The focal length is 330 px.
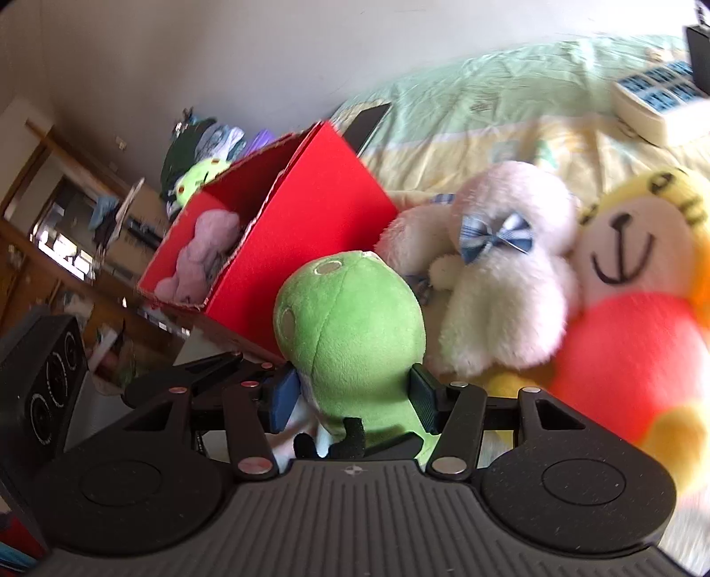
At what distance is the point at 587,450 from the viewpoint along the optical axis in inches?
2.01

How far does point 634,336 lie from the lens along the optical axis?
0.097 metres

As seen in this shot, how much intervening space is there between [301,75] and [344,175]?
555 mm

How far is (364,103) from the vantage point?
0.572 metres

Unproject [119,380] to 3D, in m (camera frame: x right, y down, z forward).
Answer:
(-1.699, 0.656, 1.883)

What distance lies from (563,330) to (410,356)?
72 mm

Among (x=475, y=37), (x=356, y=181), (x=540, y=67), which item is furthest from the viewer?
(x=475, y=37)

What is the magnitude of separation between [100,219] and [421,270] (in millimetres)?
1489

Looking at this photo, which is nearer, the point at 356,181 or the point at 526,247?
the point at 526,247

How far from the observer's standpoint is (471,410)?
0.077 meters

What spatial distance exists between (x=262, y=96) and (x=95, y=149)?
1.816 metres

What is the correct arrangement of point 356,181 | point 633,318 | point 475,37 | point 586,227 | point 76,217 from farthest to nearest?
1. point 76,217
2. point 475,37
3. point 356,181
4. point 586,227
5. point 633,318

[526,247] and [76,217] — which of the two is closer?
[526,247]

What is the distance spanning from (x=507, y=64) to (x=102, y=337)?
2.615 m

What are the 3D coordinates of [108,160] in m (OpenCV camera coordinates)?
(-1.701, -0.888, 1.681)

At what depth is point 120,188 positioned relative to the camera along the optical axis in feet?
6.454

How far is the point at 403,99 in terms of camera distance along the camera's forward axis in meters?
0.489

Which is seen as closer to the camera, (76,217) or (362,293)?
(362,293)

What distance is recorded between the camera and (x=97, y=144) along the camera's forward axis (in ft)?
4.948

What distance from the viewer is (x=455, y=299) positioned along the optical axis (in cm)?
16.6

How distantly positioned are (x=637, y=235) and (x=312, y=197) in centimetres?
22.0

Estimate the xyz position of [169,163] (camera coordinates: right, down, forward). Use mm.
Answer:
(-522, -354, 778)

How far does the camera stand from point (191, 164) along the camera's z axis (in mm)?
736
